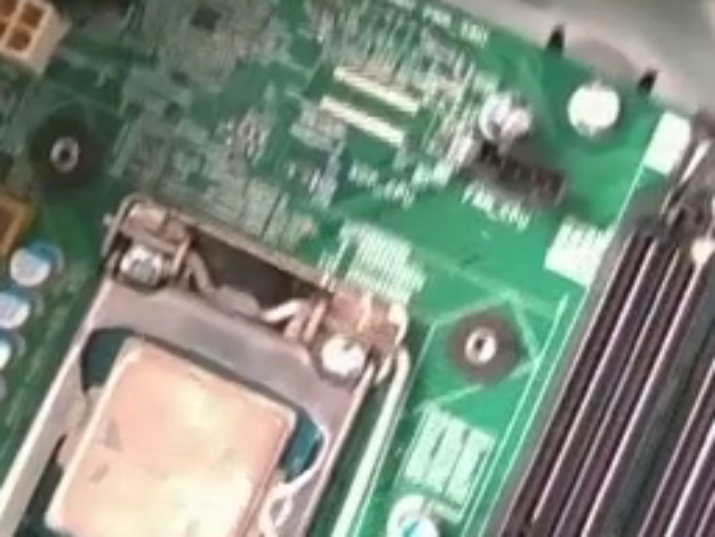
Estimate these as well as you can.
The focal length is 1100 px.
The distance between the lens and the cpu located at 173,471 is 174 mm.
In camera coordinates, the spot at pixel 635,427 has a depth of 180 mm.
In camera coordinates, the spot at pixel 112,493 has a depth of 173 mm.
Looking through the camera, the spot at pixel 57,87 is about 178 mm away.
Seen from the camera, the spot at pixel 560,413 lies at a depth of 179 mm.
